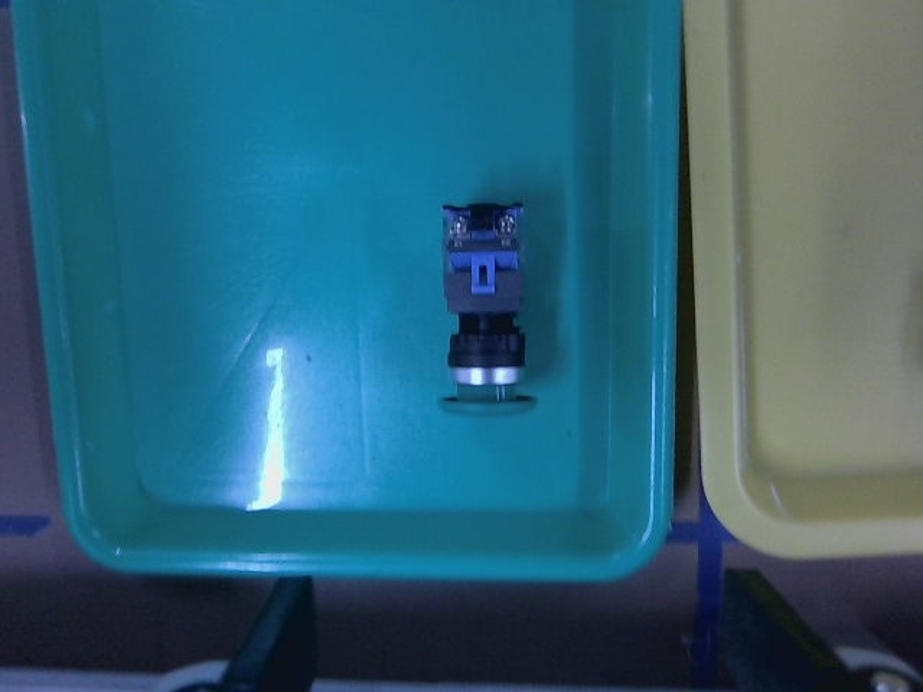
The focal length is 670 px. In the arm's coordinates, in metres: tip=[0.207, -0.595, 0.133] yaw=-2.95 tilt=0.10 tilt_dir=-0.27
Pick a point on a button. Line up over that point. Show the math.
Button: pixel (485, 309)
Going straight down, the gripper lands at: (519, 460)
Error right in the picture ≈ -0.010 m
Error up in the picture ≈ 0.065 m
Picture right, in the arm's axes = (cos(yaw), sin(yaw)) = (cos(-2.95), sin(-2.95)) = (-0.982, -0.190)
Picture up, in the arm's axes = (-sin(yaw), cos(yaw)) = (0.190, -0.982)
Move = error right × picture right + error up × picture up = -0.010 × (-0.982, -0.190) + 0.065 × (0.190, -0.982) = (0.022, -0.062) m
Target = tip + move = (0.207, -0.595) + (0.022, -0.062) = (0.229, -0.657) m
Length of the move = √(0.022² + (-0.062)²) = 0.066 m
Lined up to begin with (within 0.02 m)? 0.066 ≥ 0.02, so no
